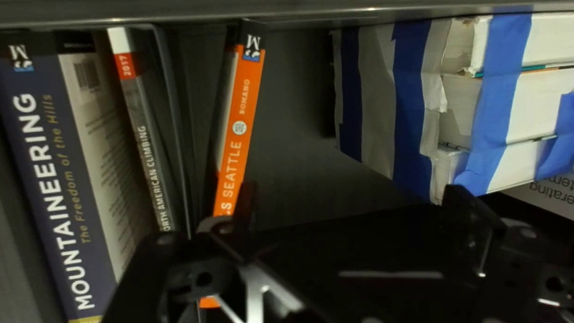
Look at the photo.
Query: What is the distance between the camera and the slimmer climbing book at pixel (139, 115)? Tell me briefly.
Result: 19.4 cm, roughly.
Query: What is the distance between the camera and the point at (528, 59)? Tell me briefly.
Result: 31.9 cm, roughly.
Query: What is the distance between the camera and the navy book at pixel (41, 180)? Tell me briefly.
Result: 19.0 cm, roughly.
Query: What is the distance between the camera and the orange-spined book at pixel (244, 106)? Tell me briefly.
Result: 18.9 cm, roughly.
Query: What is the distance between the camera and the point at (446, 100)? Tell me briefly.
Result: 32.8 cm, roughly.
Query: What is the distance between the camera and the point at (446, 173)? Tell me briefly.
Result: 34.8 cm, roughly.
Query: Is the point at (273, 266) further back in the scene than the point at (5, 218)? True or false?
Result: false
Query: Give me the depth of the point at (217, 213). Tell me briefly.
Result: About 20.5 cm.
